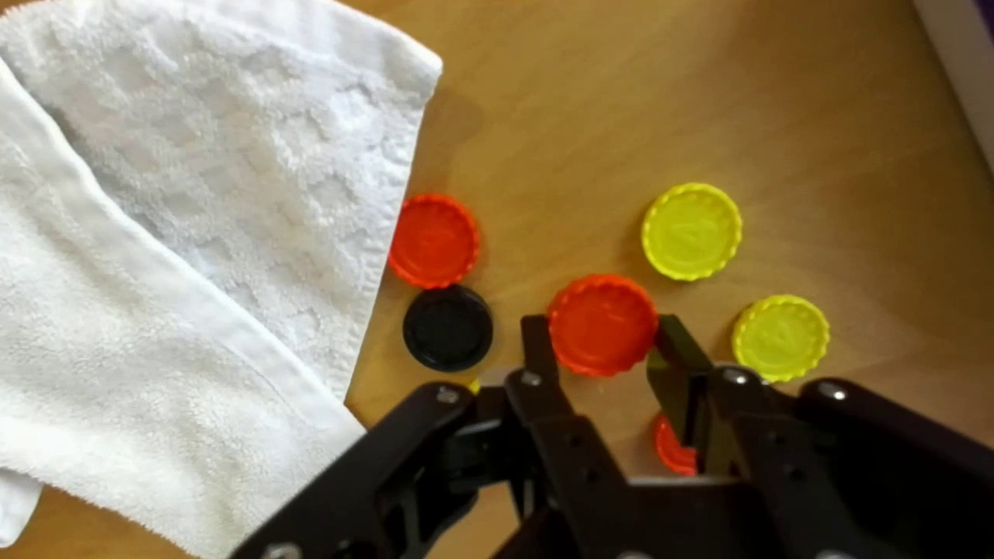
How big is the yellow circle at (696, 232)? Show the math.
True size: about 3.2 cm
Opposite edges: (641, 232), (741, 232)
Size in pixels = 741 - 641 = 100 px
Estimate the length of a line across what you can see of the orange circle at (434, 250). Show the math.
True size: about 3.2 cm
Opposite edges: (424, 288), (449, 197)
Size in pixels = sqrt((449 - 424)^2 + (288 - 197)^2) = 94 px
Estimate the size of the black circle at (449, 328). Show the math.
True size: about 3.1 cm
Opposite edges: (404, 337), (492, 321)
Size in pixels = sqrt((492 - 404)^2 + (337 - 321)^2) = 89 px
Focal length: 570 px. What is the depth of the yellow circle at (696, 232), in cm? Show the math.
Depth = focal length * true size / size in pixels = 570 * 3.2 / 100 = 18.2 cm
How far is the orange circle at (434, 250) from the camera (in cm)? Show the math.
Depth = focal length * true size / size in pixels = 570 * 3.2 / 94 = 19.4 cm
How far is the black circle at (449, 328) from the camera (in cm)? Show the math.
Depth = focal length * true size / size in pixels = 570 * 3.1 / 89 = 19.9 cm
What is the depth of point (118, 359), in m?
0.190
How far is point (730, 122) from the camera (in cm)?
17.7
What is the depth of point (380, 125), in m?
0.160
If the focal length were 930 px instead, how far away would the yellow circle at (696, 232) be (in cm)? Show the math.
Depth = focal length * true size / size in pixels = 930 * 3.2 / 100 = 29.8 cm
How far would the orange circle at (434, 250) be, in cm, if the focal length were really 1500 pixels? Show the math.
Depth = focal length * true size / size in pixels = 1500 * 3.2 / 94 = 51.1 cm
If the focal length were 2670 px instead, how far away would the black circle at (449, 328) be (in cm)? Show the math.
Depth = focal length * true size / size in pixels = 2670 * 3.1 / 89 = 93.0 cm
